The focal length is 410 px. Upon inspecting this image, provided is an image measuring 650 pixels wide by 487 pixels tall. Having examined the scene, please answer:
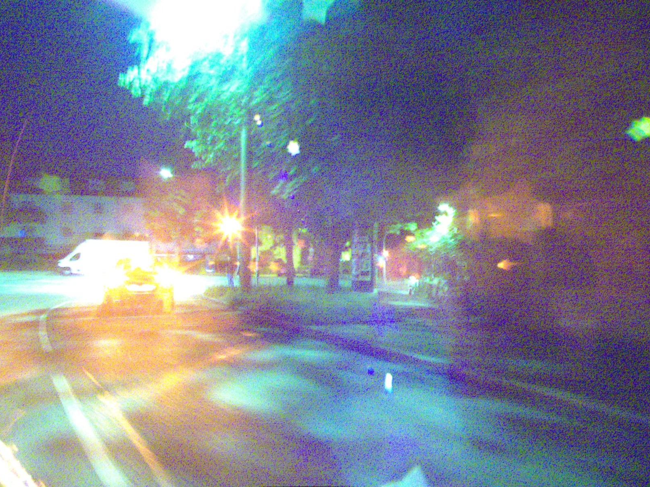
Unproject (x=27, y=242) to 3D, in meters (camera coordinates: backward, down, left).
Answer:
(-43.36, -0.09, 32.69)

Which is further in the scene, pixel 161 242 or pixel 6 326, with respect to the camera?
pixel 161 242

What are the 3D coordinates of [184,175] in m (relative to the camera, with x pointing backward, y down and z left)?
(-34.61, -5.70, 12.18)

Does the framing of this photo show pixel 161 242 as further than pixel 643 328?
Yes

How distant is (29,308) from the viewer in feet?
41.9

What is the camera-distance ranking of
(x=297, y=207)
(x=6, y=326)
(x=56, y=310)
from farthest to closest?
(x=297, y=207) → (x=56, y=310) → (x=6, y=326)

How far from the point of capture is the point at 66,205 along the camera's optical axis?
4438cm

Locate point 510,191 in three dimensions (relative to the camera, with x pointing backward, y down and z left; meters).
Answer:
(-8.58, -1.05, -3.85)

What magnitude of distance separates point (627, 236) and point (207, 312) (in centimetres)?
1034

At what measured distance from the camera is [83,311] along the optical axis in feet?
39.8

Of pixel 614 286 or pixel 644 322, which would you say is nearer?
pixel 644 322

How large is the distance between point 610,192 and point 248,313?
26.5 feet

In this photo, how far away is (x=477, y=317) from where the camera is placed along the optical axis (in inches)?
540

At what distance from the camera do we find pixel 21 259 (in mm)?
42692

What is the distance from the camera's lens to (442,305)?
19.0 m

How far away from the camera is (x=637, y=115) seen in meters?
4.59

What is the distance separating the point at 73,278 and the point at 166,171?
38.1 ft

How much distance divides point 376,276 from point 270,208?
6.35 metres

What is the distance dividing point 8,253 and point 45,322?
137ft

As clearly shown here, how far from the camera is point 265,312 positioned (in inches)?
404

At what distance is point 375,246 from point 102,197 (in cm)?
3847

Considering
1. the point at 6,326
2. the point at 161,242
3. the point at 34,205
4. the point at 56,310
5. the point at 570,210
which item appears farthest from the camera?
the point at 34,205

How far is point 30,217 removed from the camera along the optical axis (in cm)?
4295
